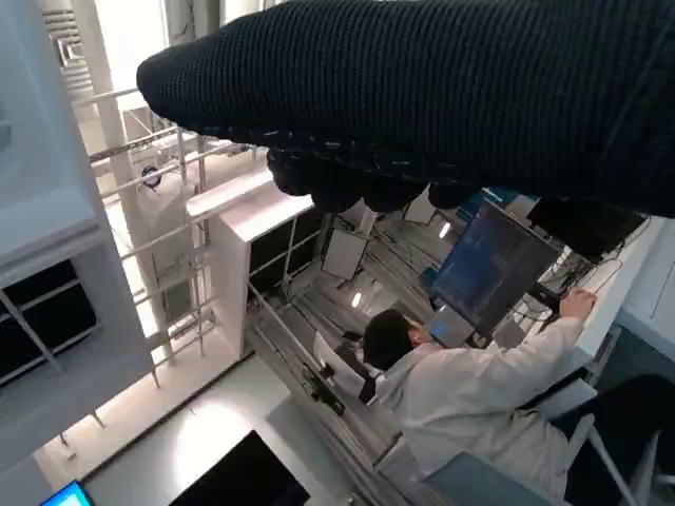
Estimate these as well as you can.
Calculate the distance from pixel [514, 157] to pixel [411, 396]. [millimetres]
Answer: Around 1202 millimetres, point to point.
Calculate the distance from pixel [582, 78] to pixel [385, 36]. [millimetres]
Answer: Around 28 millimetres, point to point.
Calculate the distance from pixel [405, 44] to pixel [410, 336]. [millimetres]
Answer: Around 1318 millimetres, point to point.
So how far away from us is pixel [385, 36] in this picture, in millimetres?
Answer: Around 63 millimetres.
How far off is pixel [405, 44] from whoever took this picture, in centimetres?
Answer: Maybe 6.1 centimetres.
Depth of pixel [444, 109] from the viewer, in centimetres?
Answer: It's roughly 6.2 centimetres from the lens.
